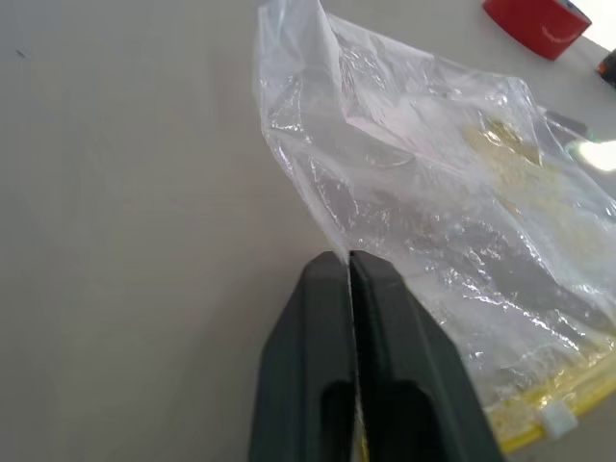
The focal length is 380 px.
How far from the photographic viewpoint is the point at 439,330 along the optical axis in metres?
0.07

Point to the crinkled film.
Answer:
(433,212)

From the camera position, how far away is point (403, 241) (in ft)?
0.41

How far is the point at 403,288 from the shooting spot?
0.244ft
